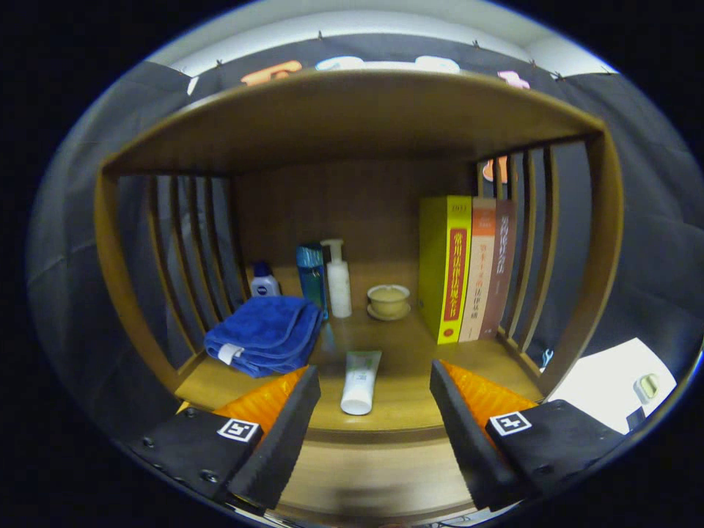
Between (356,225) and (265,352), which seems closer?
(265,352)

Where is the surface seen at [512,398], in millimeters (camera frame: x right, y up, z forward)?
(75, -73, 77)

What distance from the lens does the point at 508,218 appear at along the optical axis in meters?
0.317

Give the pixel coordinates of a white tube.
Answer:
(361, 381)

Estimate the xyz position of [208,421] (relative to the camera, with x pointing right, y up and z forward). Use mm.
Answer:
(-61, -71, 62)

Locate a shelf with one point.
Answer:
(352, 117)

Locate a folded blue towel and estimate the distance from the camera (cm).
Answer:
(264,334), 33.9 cm

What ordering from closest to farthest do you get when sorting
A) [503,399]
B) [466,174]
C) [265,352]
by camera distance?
[503,399]
[265,352]
[466,174]

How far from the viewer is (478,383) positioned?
0.101 m

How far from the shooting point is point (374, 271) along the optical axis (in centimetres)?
53.3

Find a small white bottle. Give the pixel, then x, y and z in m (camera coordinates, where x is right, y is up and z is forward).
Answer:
(263, 281), at (-0.196, -0.044, 0.505)

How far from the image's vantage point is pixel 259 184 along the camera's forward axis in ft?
1.635

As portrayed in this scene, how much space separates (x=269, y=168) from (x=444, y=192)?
38.8cm

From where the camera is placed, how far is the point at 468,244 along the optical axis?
0.330 metres

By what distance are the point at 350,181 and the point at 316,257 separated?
20.0 centimetres

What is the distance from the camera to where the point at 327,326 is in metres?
0.473

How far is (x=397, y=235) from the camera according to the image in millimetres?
508

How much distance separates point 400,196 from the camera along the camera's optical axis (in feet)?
1.599

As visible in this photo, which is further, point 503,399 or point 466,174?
point 466,174

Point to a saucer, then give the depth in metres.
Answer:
(389, 316), 0.466 metres

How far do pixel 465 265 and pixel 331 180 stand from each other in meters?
0.336

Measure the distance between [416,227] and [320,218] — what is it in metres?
0.209

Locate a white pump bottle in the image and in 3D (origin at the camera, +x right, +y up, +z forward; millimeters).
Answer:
[338, 280], at (-28, -38, 489)
